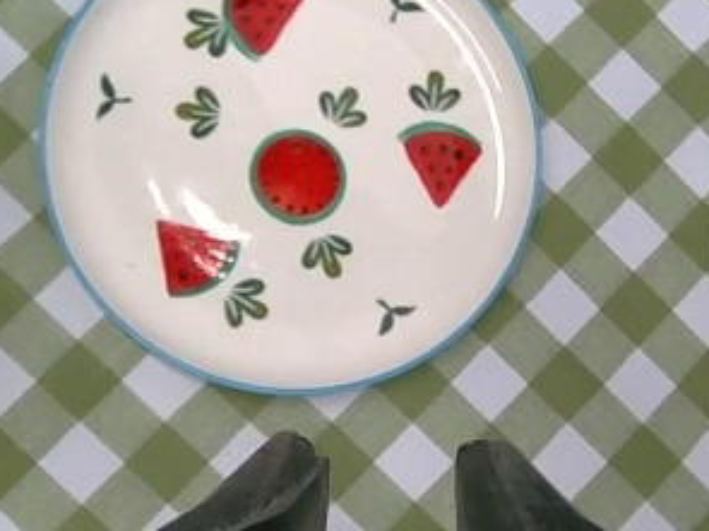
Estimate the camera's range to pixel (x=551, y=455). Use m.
Relative to the camera, pixel (x=551, y=455) sits at a depth of 0.408 m.

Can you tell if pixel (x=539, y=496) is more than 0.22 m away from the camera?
nope

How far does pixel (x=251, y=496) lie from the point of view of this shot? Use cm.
The distance between the lens and pixel (x=251, y=496) is 10.9 cm.

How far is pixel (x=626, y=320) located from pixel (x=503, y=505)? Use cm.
The estimated distance from pixel (x=503, y=505) to pixel (x=626, y=320) is 33.2 cm.

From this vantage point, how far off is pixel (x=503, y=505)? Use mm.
Seen from the camera, pixel (x=503, y=505) lies at a depth of 104 mm.

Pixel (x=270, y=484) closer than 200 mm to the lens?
yep

